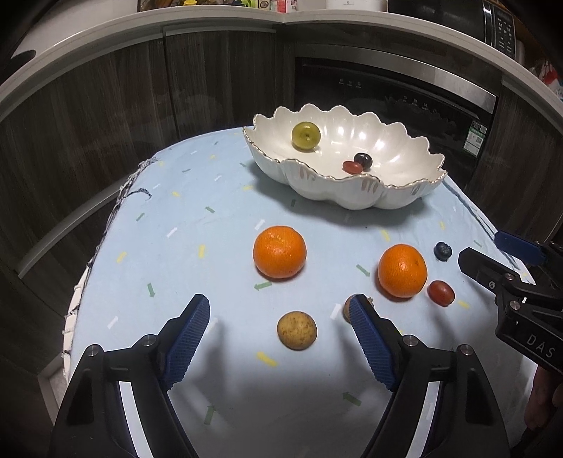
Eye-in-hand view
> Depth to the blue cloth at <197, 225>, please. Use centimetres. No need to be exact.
around 23 cm
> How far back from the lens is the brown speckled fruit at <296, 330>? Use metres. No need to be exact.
around 0.13 m
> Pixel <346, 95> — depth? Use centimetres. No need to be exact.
around 50 cm
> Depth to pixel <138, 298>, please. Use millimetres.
around 161 mm
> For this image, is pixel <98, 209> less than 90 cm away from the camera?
yes
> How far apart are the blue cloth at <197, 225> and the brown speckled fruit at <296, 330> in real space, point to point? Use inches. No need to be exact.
around 6 in
